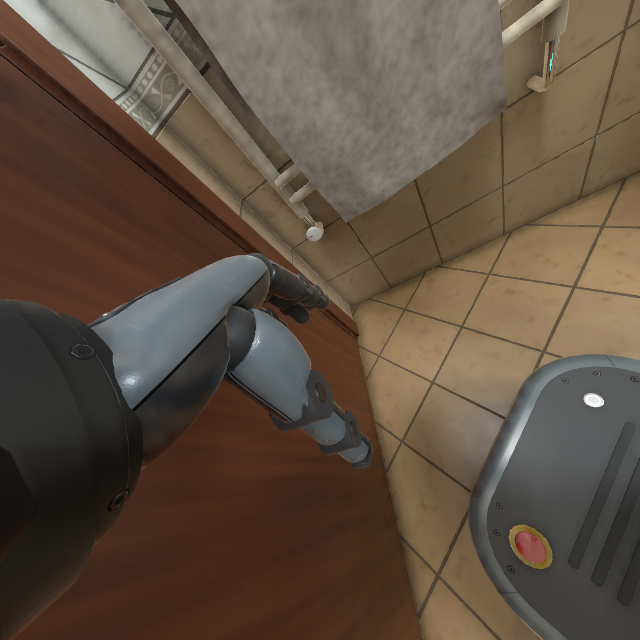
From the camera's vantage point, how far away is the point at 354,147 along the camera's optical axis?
1.431 ft

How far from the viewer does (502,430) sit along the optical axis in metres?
0.427

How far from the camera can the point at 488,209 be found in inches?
28.59

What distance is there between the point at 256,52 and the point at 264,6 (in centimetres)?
4.2

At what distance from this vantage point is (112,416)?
0.046m

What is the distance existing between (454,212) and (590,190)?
396 millimetres

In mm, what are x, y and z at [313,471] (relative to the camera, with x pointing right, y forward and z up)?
(-12, 449, -281)

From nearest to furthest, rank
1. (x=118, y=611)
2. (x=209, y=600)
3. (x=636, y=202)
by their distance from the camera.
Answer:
(x=118, y=611) → (x=209, y=600) → (x=636, y=202)

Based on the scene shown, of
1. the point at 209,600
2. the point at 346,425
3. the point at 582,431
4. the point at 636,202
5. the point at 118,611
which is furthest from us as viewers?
the point at 636,202

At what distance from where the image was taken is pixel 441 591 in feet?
1.802

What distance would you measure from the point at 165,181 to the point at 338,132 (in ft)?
1.030

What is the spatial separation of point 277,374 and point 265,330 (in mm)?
17

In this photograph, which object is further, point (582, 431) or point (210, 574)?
point (582, 431)

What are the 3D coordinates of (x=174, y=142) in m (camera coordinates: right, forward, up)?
(-0.295, 0.489, 0.359)

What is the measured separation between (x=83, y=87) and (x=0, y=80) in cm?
9.9

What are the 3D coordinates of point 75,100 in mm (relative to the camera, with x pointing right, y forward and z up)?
(-340, 336, 305)

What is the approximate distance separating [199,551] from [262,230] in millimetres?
632

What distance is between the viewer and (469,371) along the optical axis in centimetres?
70.2

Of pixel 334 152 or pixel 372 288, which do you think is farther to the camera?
pixel 372 288

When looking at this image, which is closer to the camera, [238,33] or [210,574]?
[210,574]

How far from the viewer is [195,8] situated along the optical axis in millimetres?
294

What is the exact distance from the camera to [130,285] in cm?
30.4

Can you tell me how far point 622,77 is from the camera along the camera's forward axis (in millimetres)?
501
